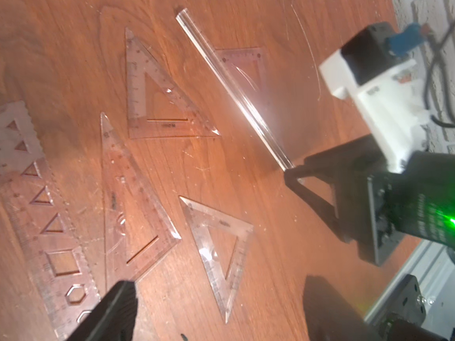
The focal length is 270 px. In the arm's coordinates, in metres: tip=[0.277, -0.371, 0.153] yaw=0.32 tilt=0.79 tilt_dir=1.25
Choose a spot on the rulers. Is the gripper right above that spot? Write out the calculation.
Rulers: pixel (132, 205)
Going straight down, the gripper lands at: (135, 223)
Gap right in the picture: about -0.003 m
Gap up in the picture: about 0.014 m
Picture right, in the arm's axes = (cos(yaw), sin(yaw)) = (cos(0.32), sin(0.32)) = (0.949, 0.315)
Picture up, in the arm's axes = (-sin(yaw), cos(yaw)) = (-0.315, 0.949)
Move = gap right * picture right + gap up * picture up = -0.003 * (0.949, 0.315) + 0.014 * (-0.315, 0.949) = (-0.007, 0.012) m
Target = tip + move = (0.277, -0.371) + (-0.007, 0.012) = (0.270, -0.359) m
Distance to move = sqrt((-0.007)^2 + 0.012^2) = 0.014 m
Lined up (within 0.02 m)? 0.014 < 0.02, so yes
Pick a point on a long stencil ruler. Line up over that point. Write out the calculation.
Long stencil ruler: pixel (30, 205)
Going straight down, the gripper lands at: (135, 223)
Gap right in the picture: about -0.069 m
Gap up in the picture: about 0.018 m
Picture right, in the arm's axes = (cos(yaw), sin(yaw)) = (cos(0.32), sin(0.32)) = (0.949, 0.315)
Picture up, in the arm's axes = (-sin(yaw), cos(yaw)) = (-0.315, 0.949)
Move = gap right * picture right + gap up * picture up = -0.069 * (0.949, 0.315) + 0.018 * (-0.315, 0.949) = (-0.071, -0.005) m
Target = tip + move = (0.277, -0.371) + (-0.071, -0.005) = (0.206, -0.376) m
Distance to move = sqrt((-0.071)^2 + (-0.005)^2) = 0.071 m
Lined up already (within 0.02 m)? 0.071 >= 0.02, so no
